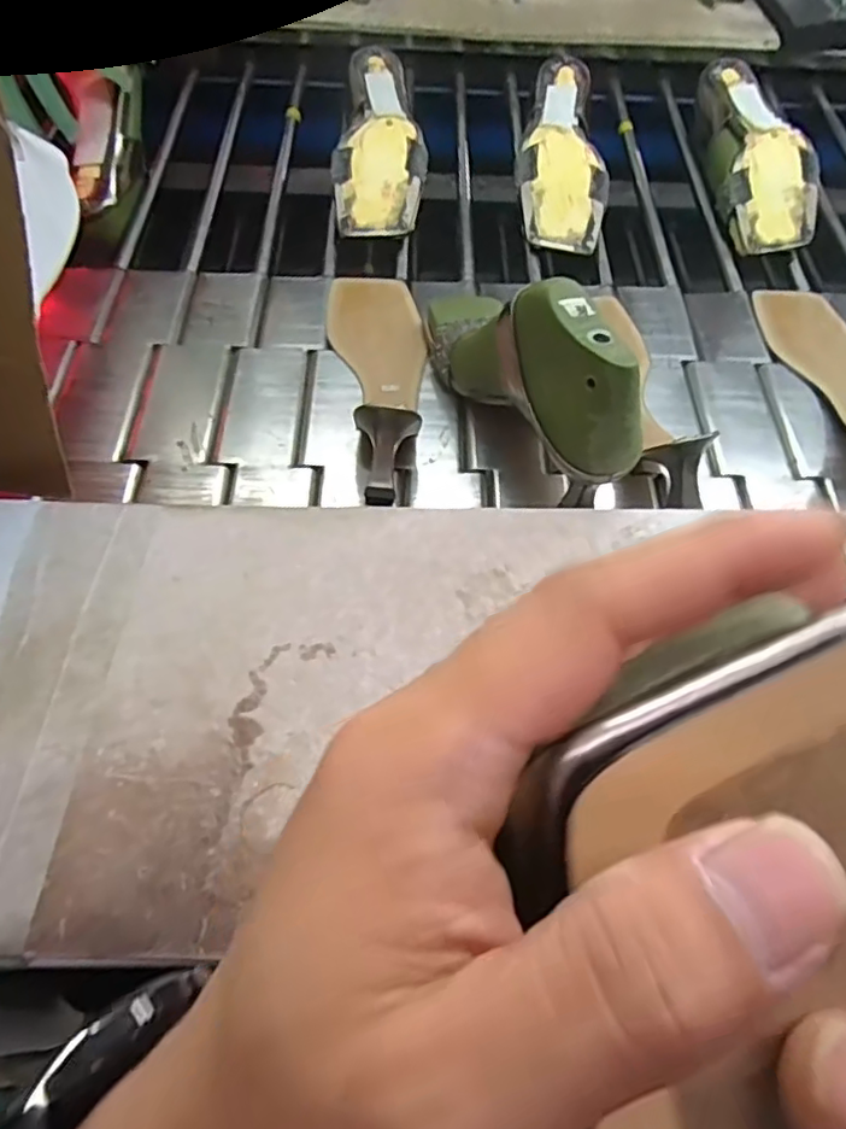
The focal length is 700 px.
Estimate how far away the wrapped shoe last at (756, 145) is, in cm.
72.1
